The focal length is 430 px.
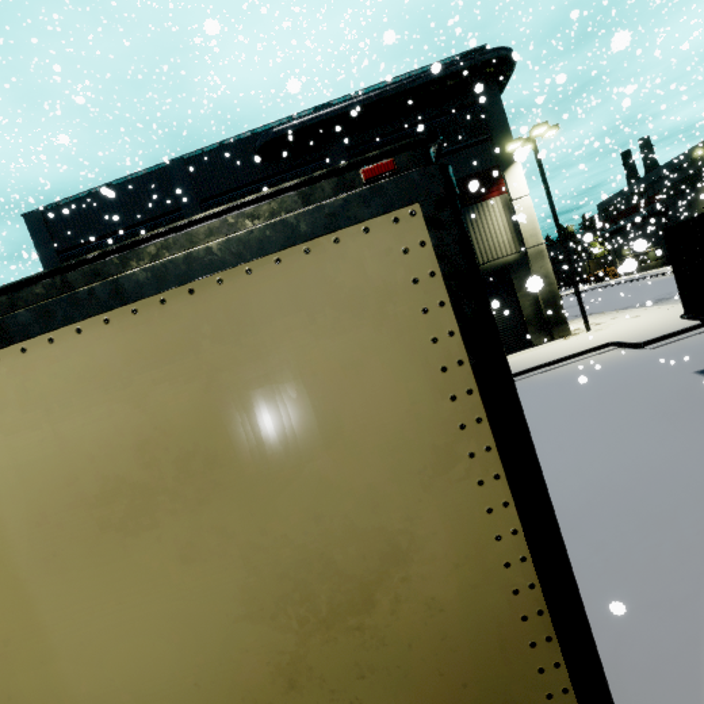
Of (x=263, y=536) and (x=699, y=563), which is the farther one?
(x=699, y=563)

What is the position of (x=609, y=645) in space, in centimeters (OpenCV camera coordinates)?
(238, 271, 377)

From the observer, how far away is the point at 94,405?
1777mm

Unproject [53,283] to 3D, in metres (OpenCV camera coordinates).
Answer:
(-1.20, -0.27, 1.81)

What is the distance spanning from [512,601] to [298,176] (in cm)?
2367

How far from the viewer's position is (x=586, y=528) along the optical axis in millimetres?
5672

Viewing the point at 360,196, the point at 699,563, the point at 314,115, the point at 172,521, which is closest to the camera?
the point at 360,196

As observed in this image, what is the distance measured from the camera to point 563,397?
12263mm

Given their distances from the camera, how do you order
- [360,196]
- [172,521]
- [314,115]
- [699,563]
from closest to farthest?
[360,196] → [172,521] → [699,563] → [314,115]

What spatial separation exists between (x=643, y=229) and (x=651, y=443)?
58350 mm

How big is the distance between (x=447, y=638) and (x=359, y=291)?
1464 mm

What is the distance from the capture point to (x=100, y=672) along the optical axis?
5.97 feet

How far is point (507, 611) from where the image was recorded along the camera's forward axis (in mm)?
1703

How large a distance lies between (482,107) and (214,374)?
2462cm

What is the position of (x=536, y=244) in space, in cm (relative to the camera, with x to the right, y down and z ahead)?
(941, -542, 2193)

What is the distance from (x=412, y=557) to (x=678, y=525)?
17.1 feet

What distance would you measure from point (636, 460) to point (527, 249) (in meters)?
17.0

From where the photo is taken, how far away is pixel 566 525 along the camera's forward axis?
589 centimetres

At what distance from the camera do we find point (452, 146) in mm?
22347

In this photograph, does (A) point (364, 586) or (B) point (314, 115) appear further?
(B) point (314, 115)

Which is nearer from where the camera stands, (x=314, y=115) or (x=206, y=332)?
(x=206, y=332)

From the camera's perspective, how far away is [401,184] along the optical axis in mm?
1657

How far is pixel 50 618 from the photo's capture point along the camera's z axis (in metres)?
1.82
